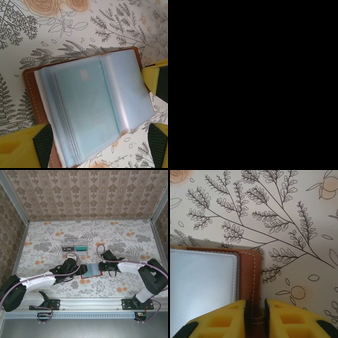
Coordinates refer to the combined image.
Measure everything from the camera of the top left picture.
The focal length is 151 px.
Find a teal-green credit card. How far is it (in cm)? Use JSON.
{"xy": [82, 98], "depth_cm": 14.6}
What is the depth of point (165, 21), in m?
0.282
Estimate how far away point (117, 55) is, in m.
0.181
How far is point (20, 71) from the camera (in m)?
0.131
